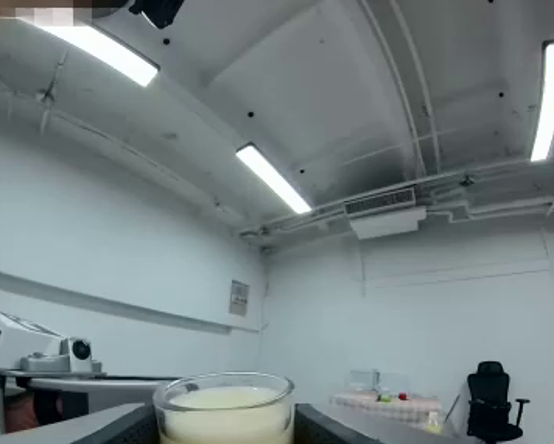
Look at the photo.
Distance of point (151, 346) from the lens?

Around 2246 millimeters.

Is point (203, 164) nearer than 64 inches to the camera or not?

No.

